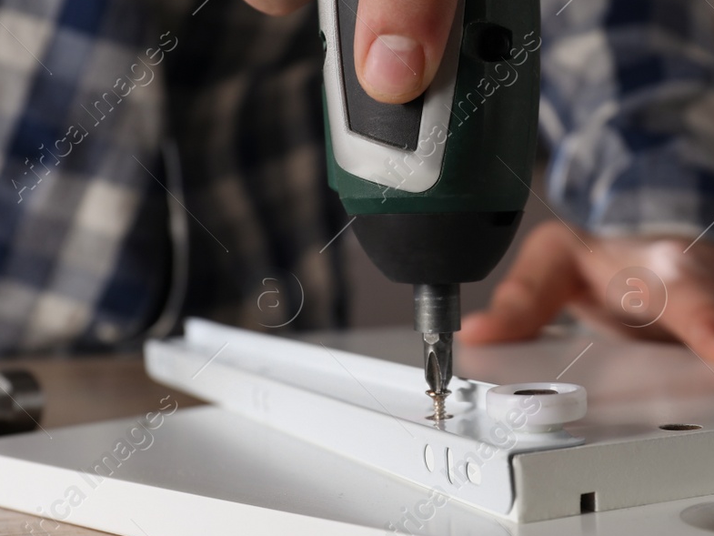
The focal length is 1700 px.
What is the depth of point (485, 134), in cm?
36.0
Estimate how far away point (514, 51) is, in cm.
36.4
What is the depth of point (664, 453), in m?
0.34
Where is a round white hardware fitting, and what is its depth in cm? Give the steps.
Position in the image: (537, 404)
Endpoints: (486, 406), (585, 404)
Size in pixels = √((585 - 486)² + (406 - 404)²) = 99 px
Actual size ≈ 2.0 cm
Depth = focal length · actual size / size in pixels = 1700 · 2.0 / 99 = 34.3 cm
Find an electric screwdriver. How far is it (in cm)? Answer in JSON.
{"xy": [473, 98], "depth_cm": 35.8}
